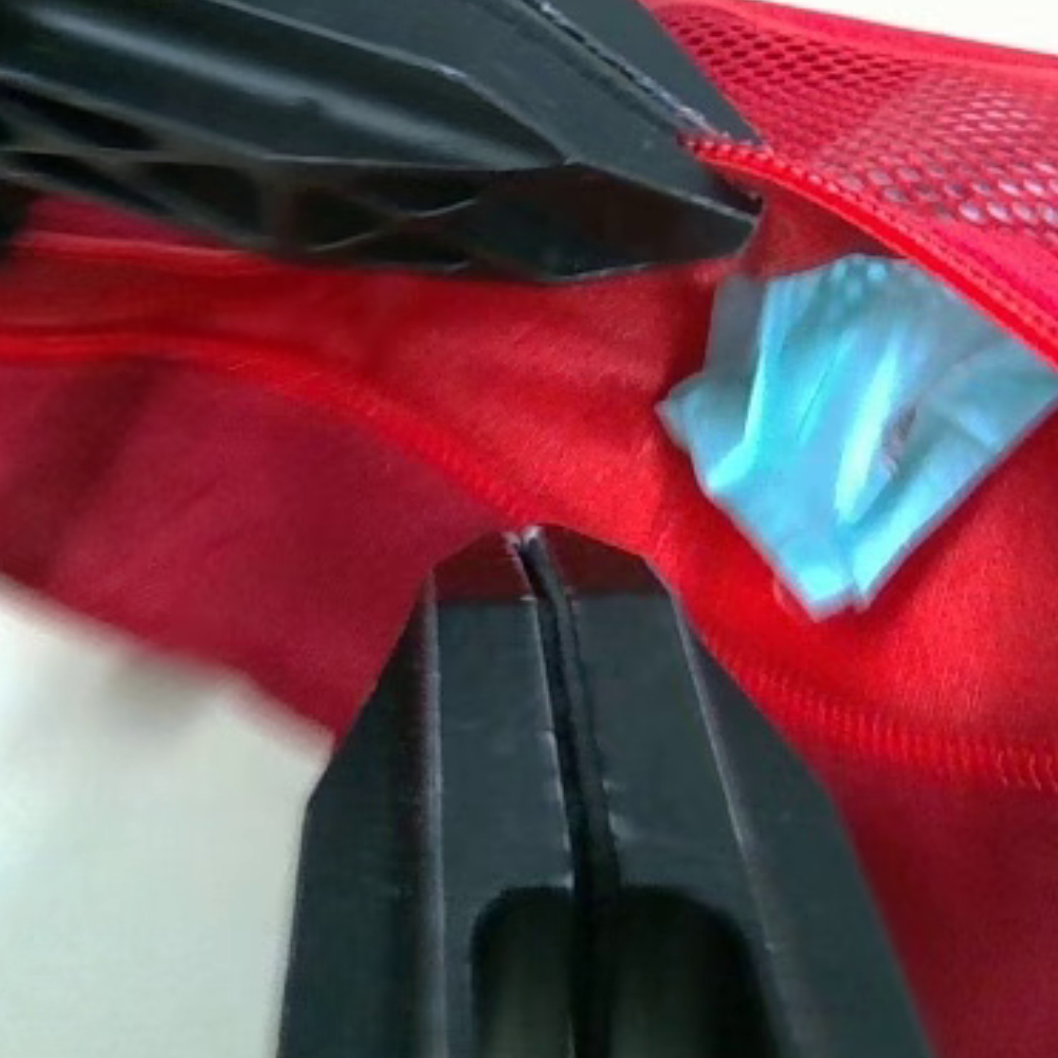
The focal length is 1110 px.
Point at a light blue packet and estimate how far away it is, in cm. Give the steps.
Pixel: (857, 408)
Edge pixels: (723, 290), (952, 512)
Size in pixels = √((952 - 723)² + (512 - 290)²) = 319 px
True size ≈ 3.6 cm
Depth = focal length × true size / size in pixels = 1110 × 3.6 / 319 = 12.5 cm
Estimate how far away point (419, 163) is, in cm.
10.3
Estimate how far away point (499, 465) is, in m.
0.132
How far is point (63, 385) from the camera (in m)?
0.148
